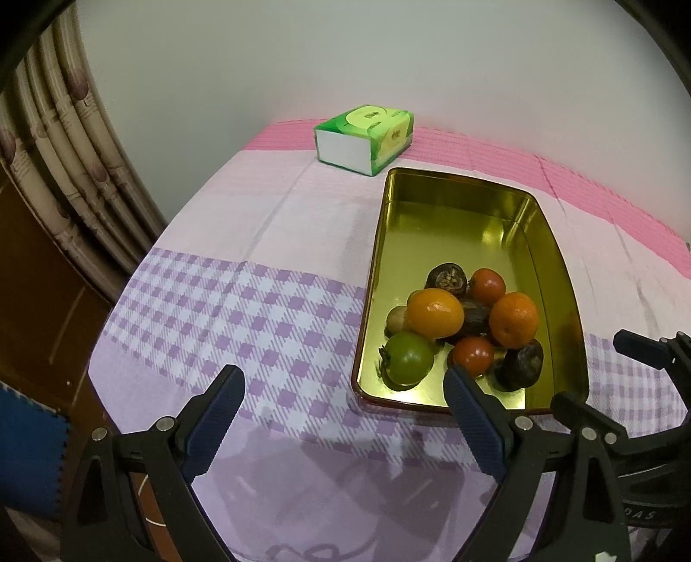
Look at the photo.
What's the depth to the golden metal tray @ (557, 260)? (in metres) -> It's about 0.188 m away.
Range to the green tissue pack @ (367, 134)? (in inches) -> Close to 11.3 in.
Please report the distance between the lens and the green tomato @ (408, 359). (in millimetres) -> It's 166 mm away.
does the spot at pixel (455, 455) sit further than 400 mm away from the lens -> No.
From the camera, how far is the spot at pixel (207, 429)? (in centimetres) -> The spot at pixel (207, 429) sits about 7.1 cm away.
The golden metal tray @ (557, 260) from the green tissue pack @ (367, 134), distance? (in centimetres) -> My estimate is 25.7 cm.
